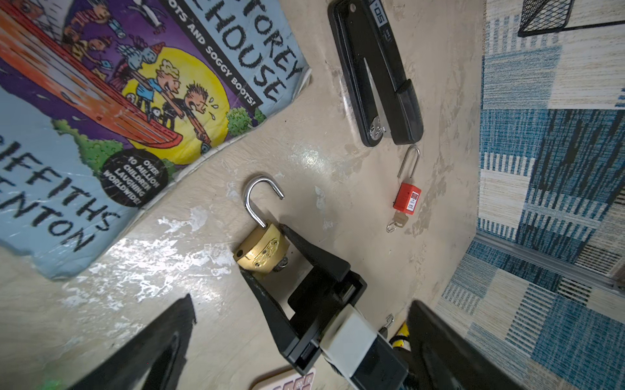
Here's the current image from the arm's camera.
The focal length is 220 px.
[request] lateral delta fingertips to the padlock @ (x=262, y=249)
Tell me briefly.
[reply] From here, 3.4 centimeters left.
[request] How far should the end effector advance along its axis to be level with the padlock @ (x=262, y=249)? Tell me briefly.
[reply] Still 10.3 centimeters.
